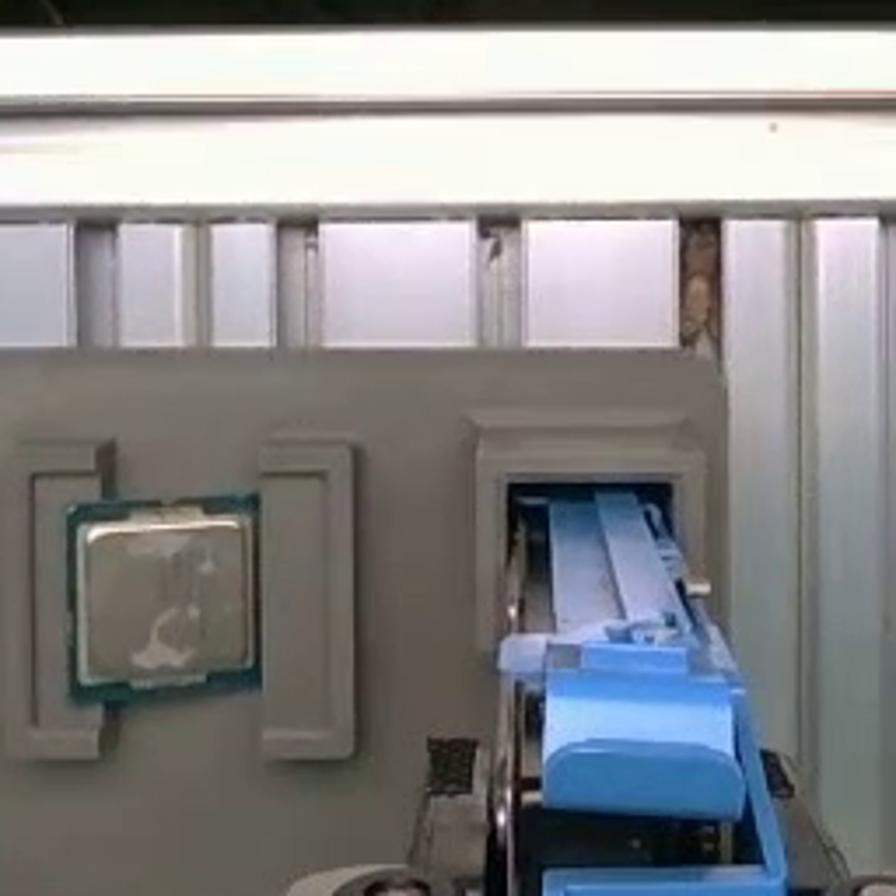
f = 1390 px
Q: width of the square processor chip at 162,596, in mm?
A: 34mm.
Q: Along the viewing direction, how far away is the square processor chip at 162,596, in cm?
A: 25.5cm.
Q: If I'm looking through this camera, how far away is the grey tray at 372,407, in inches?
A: 10.5in.
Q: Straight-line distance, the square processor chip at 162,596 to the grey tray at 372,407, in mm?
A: 52mm.
